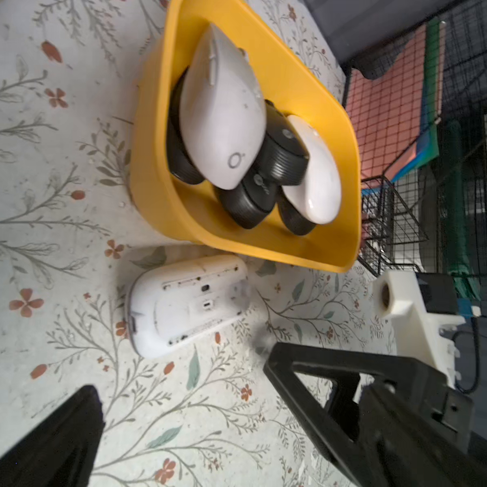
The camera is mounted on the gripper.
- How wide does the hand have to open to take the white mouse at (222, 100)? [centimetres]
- 6.0 cm
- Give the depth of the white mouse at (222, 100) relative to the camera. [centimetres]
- 17.0 cm
